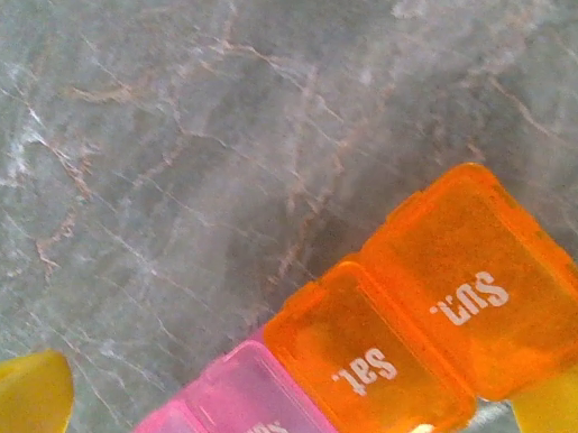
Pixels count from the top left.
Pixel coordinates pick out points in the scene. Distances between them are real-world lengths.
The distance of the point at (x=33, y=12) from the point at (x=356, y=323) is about thirteen centimetres.
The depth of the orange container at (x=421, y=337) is eight centimetres.
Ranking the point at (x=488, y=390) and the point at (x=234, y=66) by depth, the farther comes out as the point at (x=234, y=66).
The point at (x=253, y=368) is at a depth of ten centimetres.
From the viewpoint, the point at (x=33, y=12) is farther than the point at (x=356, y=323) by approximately four centimetres.
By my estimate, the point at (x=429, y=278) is eight centimetres from the camera.
